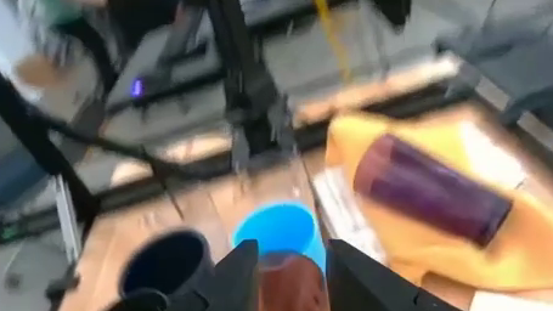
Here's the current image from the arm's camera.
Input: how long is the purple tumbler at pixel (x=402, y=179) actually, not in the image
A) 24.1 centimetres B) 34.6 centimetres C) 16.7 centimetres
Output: C
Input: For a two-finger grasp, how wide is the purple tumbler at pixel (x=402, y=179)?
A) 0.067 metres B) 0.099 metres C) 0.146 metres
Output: A
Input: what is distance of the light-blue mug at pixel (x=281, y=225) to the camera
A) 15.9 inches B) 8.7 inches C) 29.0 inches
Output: A
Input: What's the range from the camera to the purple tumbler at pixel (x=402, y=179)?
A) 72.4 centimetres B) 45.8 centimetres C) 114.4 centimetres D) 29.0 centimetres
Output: B
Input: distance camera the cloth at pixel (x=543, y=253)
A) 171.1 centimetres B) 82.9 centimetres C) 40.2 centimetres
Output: C
